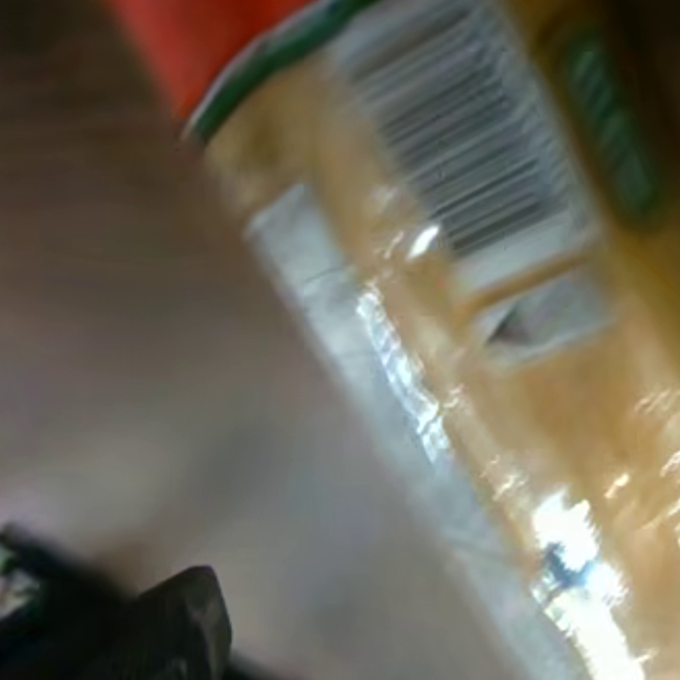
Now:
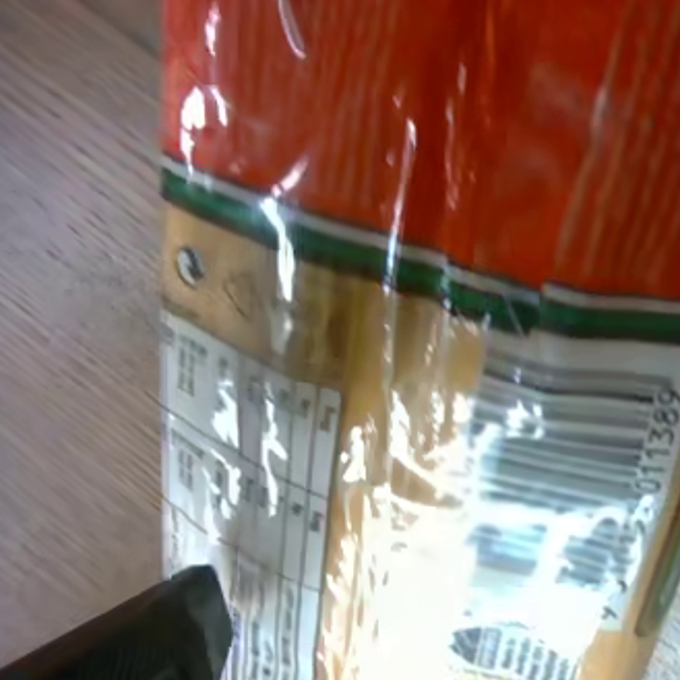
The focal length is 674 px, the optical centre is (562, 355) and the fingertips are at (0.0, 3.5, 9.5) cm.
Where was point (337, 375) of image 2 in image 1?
[296, 171]
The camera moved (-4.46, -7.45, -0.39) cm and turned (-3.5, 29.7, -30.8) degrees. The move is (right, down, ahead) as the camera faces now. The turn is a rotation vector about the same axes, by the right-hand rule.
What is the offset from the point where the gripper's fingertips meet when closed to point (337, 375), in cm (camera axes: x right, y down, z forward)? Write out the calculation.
In image 1: (296, 171)
Lens distortion: small
Without the rotation = (296, 171) rotated by (3.5, -29.7, 30.8) degrees = (-24, -233)
Shift in y = -233 - 375 = -608 px
Pixels from centre = -233 - 355 = -588 px
Depth = (focal length * move down - pixels from centre * move ahead) / shift = (674 * (-7.45) - (-588) * (-0.39)) / (-608) = (-5021.3 - 229.32) / (-608) = -5250.62 / (-608) = 8.6 cm
Right of the camera = (x - centre x) * depth / focal length = (337 - 562) * 8.6 / 674 = -2.9 cm
Down from the camera = (y - centre y) * depth / focal length = (375 - 355) * 8.6 / 674 = 0.3 cm
Offset = (right, down, depth) - fingertips = (-2.9, 0.3, 8.6) - (0.0, 3.5, 9.5) = (-2.9, -3.2, -0.9) cm
Is that point where the fingertips would close? no
